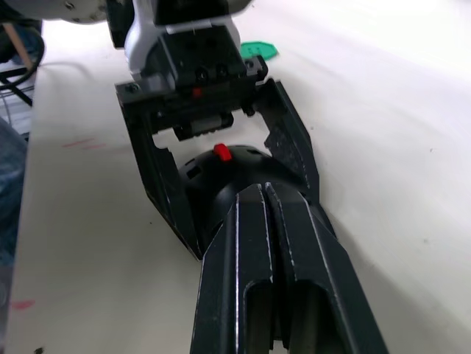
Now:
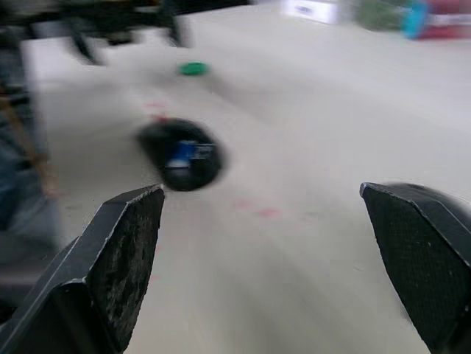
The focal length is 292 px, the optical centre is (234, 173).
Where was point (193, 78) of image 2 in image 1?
hidden
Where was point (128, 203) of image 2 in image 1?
on the gripper
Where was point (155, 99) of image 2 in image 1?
hidden
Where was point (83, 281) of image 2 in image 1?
on the gripper
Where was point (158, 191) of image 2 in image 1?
on the gripper
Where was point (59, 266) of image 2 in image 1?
on the gripper
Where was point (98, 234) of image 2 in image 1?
on the gripper
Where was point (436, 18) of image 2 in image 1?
out of view
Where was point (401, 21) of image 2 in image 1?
out of view
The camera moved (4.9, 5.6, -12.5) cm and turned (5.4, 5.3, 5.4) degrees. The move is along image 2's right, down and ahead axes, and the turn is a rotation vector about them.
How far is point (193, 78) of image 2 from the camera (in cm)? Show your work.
In image 1: hidden, so can't triangulate
Depth ≈ 42.9 cm
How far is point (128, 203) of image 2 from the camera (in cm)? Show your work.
In image 1: it moves with the camera, so can't triangulate
Depth ≈ 7.3 cm
